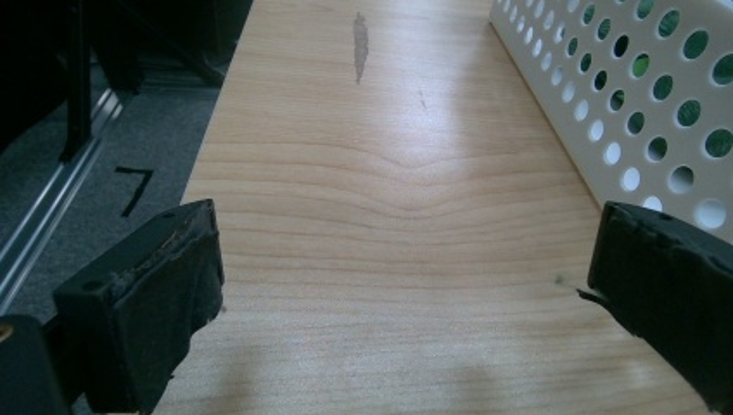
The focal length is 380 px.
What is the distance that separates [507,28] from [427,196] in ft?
0.551

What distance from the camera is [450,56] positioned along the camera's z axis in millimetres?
244

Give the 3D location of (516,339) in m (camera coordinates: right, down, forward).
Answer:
(0.049, 0.043, 0.122)

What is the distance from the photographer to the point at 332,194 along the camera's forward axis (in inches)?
6.03

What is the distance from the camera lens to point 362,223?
0.145m

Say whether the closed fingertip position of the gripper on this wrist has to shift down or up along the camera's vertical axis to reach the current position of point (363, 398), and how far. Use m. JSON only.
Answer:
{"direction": "down", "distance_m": 0.051}

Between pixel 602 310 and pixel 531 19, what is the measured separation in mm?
177

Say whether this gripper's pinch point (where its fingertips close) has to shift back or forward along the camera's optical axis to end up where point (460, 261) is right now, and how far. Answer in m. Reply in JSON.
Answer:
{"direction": "forward", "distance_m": 0.027}

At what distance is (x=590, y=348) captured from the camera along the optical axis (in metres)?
0.123

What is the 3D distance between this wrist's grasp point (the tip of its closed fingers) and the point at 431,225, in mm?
41

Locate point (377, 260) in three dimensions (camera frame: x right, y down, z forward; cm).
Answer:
(0.4, 1.9, 13.5)

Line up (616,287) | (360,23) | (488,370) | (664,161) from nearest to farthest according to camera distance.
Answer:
(616,287) → (488,370) → (664,161) → (360,23)

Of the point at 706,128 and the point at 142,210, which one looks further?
the point at 142,210

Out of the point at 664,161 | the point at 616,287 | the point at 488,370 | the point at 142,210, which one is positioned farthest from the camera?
the point at 142,210

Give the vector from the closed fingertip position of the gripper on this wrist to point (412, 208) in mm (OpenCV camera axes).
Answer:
(9, -2, 42)

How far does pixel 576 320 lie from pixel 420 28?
218 millimetres

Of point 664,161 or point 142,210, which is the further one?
point 142,210

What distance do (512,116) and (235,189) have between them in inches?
5.94

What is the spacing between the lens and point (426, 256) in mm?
139

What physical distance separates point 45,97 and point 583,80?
1608mm

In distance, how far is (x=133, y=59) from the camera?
1.430 metres

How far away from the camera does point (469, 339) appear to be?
4.72 inches

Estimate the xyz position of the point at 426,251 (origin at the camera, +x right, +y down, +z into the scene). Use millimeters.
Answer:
(22, 16, 140)

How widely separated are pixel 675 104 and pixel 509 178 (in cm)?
6.4

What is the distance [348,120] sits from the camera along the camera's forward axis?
7.33 inches

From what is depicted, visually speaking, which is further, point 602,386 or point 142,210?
point 142,210

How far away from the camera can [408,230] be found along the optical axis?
146mm
